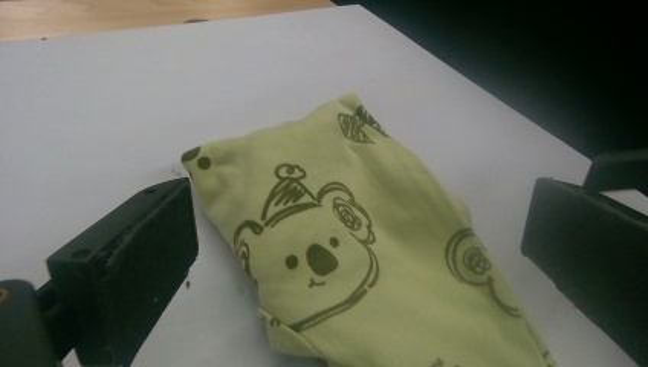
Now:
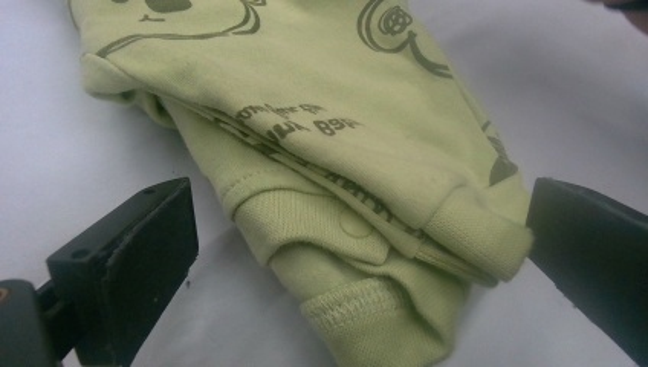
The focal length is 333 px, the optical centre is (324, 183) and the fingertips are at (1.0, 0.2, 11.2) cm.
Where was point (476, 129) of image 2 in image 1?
[538, 357]
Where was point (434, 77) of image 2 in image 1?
[508, 316]
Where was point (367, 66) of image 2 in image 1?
[458, 301]
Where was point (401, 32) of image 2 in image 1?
[482, 275]
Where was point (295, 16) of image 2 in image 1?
[396, 246]
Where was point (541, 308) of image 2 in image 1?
out of view
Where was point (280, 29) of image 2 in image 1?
[391, 268]
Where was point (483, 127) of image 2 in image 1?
[544, 355]
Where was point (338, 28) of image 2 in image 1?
[429, 256]
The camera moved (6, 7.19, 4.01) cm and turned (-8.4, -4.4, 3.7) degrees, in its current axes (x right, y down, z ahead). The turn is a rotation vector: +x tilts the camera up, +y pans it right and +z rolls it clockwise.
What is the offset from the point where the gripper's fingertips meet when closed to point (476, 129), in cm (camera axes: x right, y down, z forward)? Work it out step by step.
Same point in image 1: (538, 357)
Lens distortion: small
Corrected for the turn = (538, 357) rotated by (8.4, 4.4, -3.7) degrees = (571, 292)
Shift in y = 292 - 129 = 163 px
Pixels from centre = 292 - 183 = 109 px
Depth = (focal length * move down - pixels from centre * move ahead) / shift = (333 * 7.19 - 109 * 4.01) / 163 = (2394.27 - 437.09) / 163 = 1957.18 / 163 = 12.0 cm
Right of the camera = (x - centre x) * depth / focal length = (476 - 324) * 12.0 / 333 = 5.5 cm
Down from the camera = (y - centre y) * depth / focal length = (129 - 183) * 12.0 / 333 = -1.9 cm
From the fingertips = (right, down, depth) - fingertips = (5.5, -1.9, 12.0) - (1.0, 0.2, 11.2) = (4.5, -2.1, 0.8) cm
Between the fingers? no
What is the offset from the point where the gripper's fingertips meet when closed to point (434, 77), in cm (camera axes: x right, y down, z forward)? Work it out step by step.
Same point in image 1: (508, 316)
Lens distortion: small
Corrected for the turn = (508, 316) rotated by (8.4, 4.4, -3.7) degrees = (540, 254)
Shift in y = 254 - 77 = 177 px
Pixels from centre = 254 - 183 = 71 px
Depth = (focal length * move down - pixels from centre * move ahead) / shift = (333 * 7.19 - 71 * 4.01) / 177 = (2394.27 - 284.71) / 177 = 2109.56 / 177 = 11.9 cm
Right of the camera = (x - centre x) * depth / focal length = (434 - 324) * 11.9 / 333 = 3.9 cm
Down from the camera = (y - centre y) * depth / focal length = (77 - 183) * 11.9 / 333 = -3.8 cm
From the fingertips = (right, down, depth) - fingertips = (3.9, -3.8, 11.9) - (1.0, 0.2, 11.2) = (2.9, -4.0, 0.7) cm
Between the fingers? no
